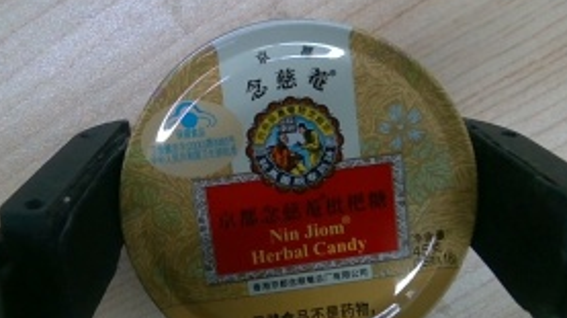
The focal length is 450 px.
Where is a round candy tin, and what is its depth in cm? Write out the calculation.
Position in the image: (297, 171)
Edge pixels: (121, 192), (475, 192)
Apparent size = 475 - 121 = 354 px
Actual size ≈ 6.1 cm
Distance = focal length * actual size / apparent size = 450 * 6.1 / 354 = 7.8 cm
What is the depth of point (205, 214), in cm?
8.6
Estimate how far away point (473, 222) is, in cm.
7.7
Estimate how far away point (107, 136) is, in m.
0.08
